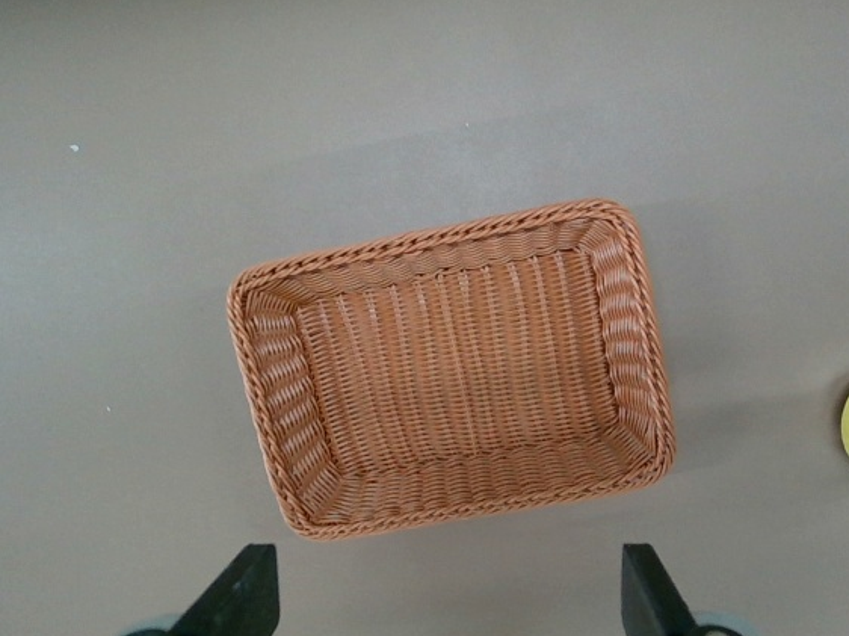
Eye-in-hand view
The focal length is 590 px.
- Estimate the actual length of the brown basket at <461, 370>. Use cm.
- It measures roughly 34.0 centimeters.
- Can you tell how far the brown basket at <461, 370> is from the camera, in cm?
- 54.0 centimeters, roughly.
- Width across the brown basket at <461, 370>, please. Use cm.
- About 24.2 centimeters across.
